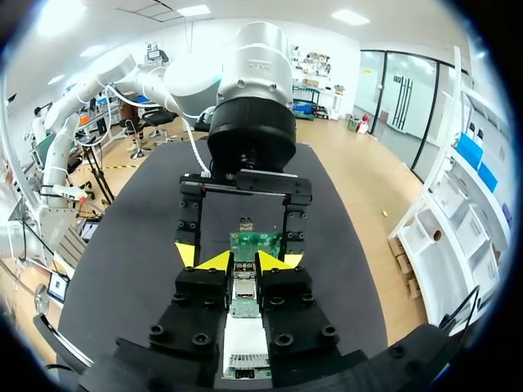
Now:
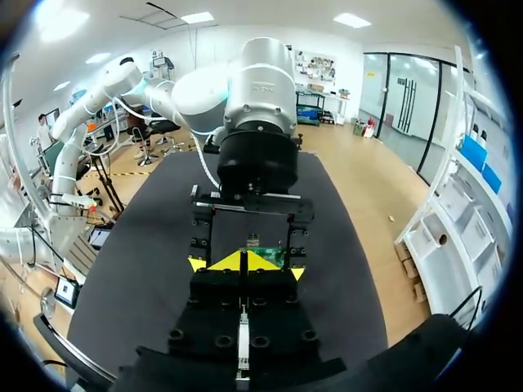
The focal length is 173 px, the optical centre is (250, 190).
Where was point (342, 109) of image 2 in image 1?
[337, 105]
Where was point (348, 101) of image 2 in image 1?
[343, 97]
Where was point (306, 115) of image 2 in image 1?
[300, 110]
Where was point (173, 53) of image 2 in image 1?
[168, 46]
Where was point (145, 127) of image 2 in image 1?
[137, 120]
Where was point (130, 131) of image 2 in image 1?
[123, 124]
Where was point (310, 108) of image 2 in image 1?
[305, 102]
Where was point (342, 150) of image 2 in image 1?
[336, 145]
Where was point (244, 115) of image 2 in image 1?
[238, 91]
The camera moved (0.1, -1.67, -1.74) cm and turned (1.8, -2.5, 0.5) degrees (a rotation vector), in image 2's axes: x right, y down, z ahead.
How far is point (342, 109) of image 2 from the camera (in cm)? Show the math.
Same point in image 1: (337, 105)
Lens distortion: too large to triangulate
Depth ≈ 361.0 cm
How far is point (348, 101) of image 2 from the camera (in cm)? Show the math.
Same point in image 1: (343, 97)
Lens distortion: too large to triangulate
Depth ≈ 350.4 cm
